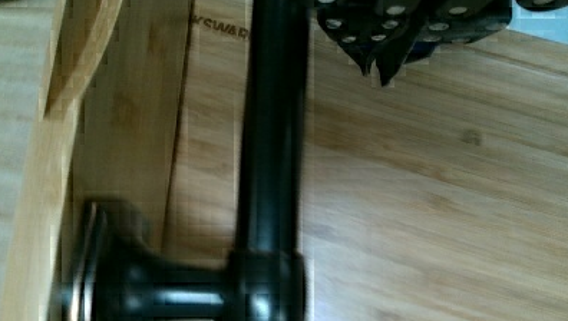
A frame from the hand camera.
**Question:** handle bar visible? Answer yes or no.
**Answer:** Yes

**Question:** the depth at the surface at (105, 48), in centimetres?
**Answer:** 13.7 centimetres

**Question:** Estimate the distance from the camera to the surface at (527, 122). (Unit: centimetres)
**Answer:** 22.2 centimetres

